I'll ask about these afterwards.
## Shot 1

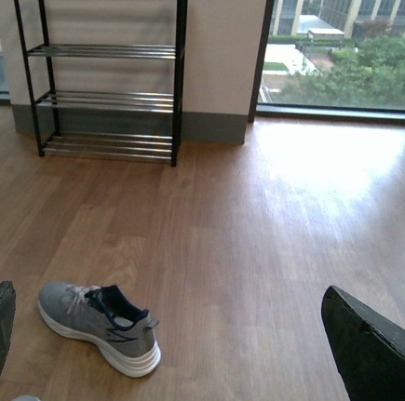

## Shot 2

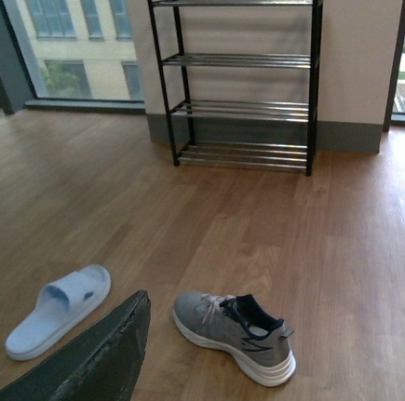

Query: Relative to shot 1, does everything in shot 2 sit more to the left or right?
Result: Right
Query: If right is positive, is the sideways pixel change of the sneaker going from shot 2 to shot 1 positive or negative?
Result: Negative
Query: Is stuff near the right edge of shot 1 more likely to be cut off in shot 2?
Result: Yes
